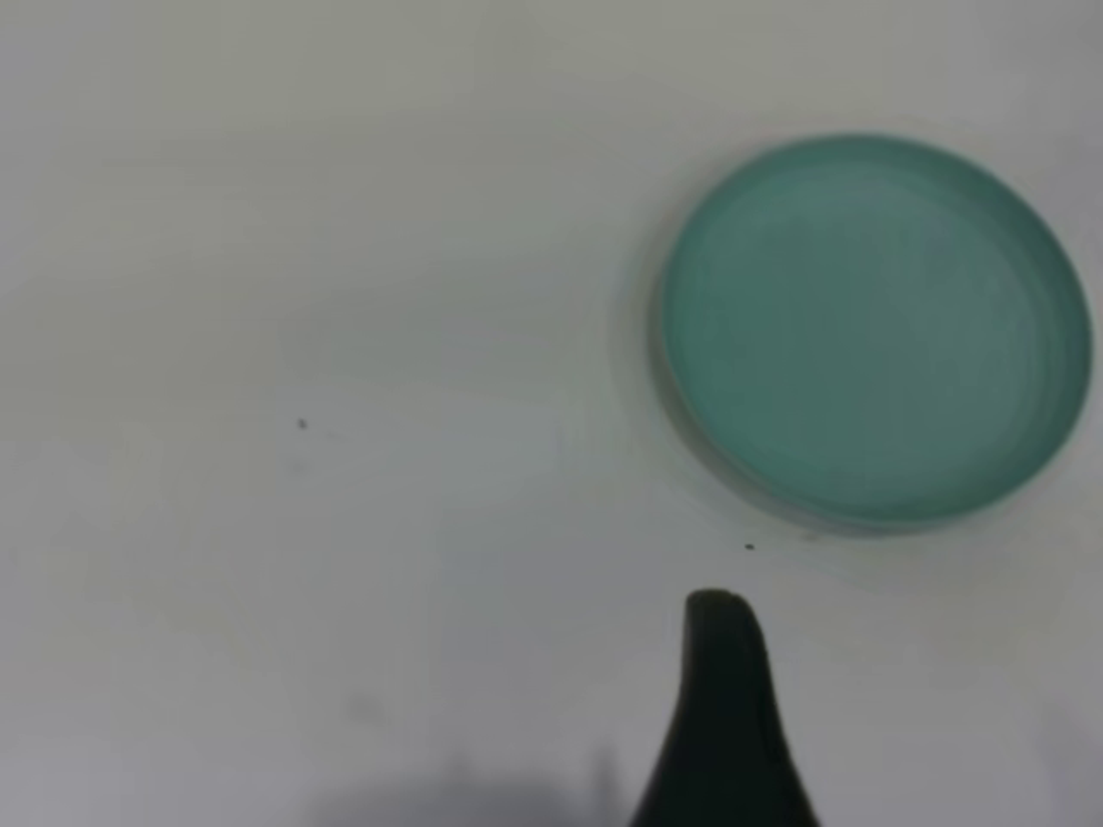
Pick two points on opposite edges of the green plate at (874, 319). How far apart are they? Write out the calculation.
True size ~ 19.7 cm
Edge pixels: (875, 136), (875, 524)
Apparent size = 524 - 136 = 388 px
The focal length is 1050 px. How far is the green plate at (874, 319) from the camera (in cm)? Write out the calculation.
Depth = focal length * true size / apparent size = 1050 * 19.7 / 388 = 53.3 cm
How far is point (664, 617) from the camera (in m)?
0.463
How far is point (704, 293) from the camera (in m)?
0.510
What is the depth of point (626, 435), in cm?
49.0
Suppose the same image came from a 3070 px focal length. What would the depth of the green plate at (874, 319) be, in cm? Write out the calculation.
Depth = focal length * true size / apparent size = 3070 * 19.7 / 388 = 155.9 cm
